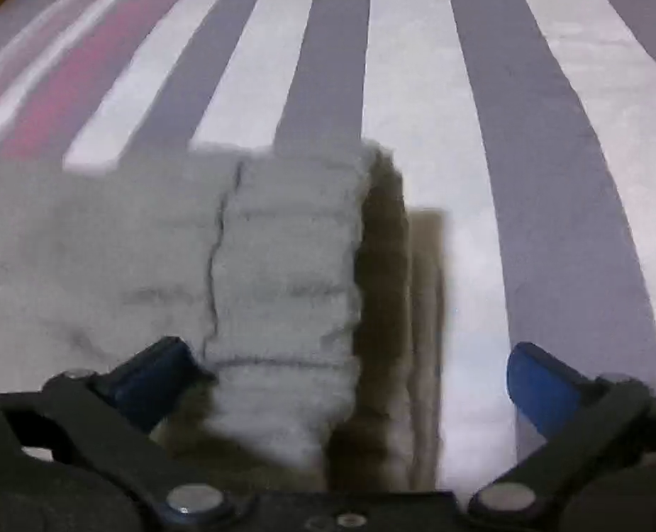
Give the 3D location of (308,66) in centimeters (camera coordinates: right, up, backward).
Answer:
(-1.1, 10.8, -27.0)

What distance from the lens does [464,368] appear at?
136 mm

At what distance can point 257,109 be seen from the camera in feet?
0.837

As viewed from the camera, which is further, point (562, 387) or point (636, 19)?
point (636, 19)

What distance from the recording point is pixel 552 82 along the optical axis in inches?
8.10

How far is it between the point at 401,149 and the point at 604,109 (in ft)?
0.288

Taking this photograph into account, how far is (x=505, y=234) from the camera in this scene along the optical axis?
0.531 ft

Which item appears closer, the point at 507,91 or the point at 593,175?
the point at 593,175

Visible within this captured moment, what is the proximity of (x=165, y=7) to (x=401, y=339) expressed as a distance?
445 mm

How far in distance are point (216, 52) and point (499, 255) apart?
0.824 ft

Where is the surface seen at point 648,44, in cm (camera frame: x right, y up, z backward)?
(16.0, 10.9, -20.9)

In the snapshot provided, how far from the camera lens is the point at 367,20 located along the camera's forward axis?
0.292 metres

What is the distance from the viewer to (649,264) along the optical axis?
0.139 metres

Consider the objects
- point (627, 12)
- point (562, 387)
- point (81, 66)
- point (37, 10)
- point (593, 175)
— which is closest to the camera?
point (562, 387)

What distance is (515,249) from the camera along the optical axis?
157 millimetres

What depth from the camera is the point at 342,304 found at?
5.00 inches

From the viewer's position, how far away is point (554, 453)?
0.066 meters

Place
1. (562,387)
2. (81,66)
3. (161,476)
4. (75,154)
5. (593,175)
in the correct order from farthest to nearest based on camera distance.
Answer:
(81,66) > (75,154) > (593,175) > (562,387) > (161,476)

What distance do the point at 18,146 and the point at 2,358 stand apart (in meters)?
0.231

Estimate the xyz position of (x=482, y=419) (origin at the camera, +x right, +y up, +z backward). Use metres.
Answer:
(0.039, -0.040, -0.125)

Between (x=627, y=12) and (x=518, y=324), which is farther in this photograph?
(x=627, y=12)

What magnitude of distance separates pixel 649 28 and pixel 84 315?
297 millimetres

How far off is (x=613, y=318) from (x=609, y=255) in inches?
0.92
